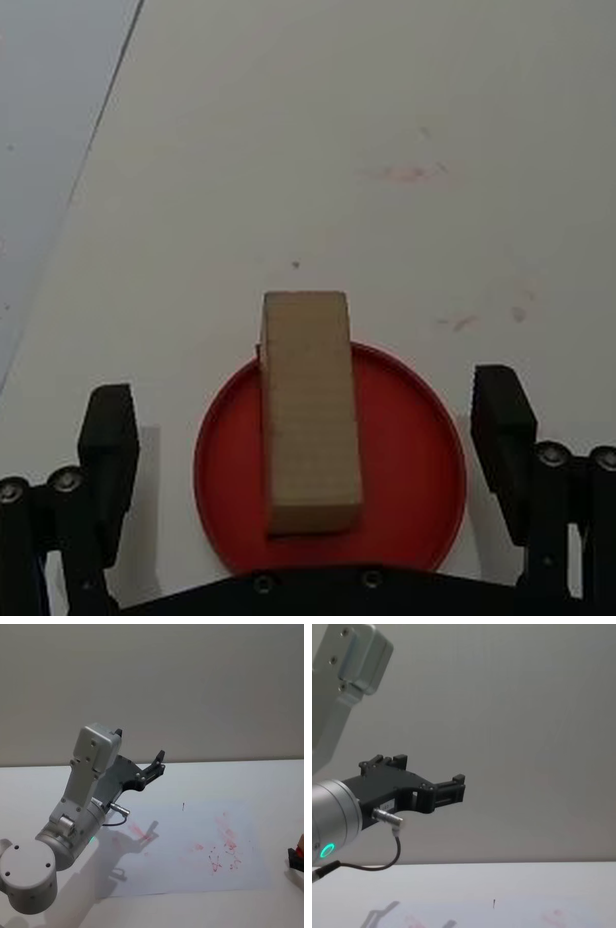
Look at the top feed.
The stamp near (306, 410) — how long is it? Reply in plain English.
around 5.5 centimetres

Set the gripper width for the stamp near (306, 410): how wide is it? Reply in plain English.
2.1 centimetres or so.

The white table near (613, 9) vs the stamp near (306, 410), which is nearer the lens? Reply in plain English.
Should be the stamp.

